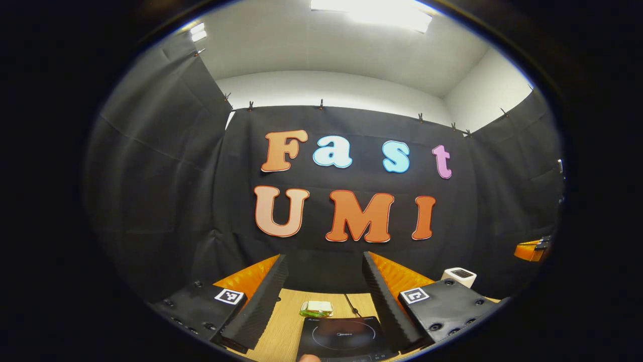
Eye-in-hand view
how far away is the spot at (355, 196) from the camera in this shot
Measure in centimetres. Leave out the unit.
83.2
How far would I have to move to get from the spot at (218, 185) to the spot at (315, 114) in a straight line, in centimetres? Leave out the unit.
83.0
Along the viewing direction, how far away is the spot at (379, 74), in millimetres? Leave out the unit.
1846
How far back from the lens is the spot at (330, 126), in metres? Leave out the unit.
1.001
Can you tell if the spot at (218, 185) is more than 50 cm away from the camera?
Yes
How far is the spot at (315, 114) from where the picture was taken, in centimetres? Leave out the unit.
104.4
